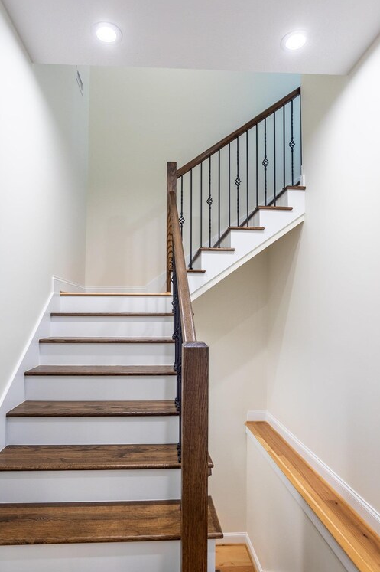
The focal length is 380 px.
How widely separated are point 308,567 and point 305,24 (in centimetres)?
309

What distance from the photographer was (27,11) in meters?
1.92

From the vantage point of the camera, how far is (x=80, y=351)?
250 centimetres

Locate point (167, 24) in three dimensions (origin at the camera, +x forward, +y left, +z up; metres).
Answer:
(2.00, 0.12, 1.32)

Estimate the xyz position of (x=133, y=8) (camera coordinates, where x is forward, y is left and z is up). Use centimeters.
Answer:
(190, 28, 134)

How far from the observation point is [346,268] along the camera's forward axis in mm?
2362

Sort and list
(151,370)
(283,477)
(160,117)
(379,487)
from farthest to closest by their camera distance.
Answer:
(160,117)
(283,477)
(151,370)
(379,487)

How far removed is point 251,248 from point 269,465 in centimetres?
178

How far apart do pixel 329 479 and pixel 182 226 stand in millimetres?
2767

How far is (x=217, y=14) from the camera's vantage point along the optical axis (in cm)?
194

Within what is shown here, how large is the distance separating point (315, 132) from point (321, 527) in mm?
2619

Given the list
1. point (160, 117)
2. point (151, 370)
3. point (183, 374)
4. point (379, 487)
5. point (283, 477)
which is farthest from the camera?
point (160, 117)

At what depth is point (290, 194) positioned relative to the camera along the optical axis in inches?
122

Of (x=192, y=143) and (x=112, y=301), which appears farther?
(x=192, y=143)

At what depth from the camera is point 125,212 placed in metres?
4.35

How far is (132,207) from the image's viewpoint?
436 centimetres

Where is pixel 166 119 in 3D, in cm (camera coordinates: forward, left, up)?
(448, 28, 191)

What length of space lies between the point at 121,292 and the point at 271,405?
6.58ft

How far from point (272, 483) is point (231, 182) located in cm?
310

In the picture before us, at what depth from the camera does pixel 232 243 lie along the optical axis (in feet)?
10.2

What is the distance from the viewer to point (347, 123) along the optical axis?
2.42 m

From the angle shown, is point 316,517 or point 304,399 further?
point 304,399
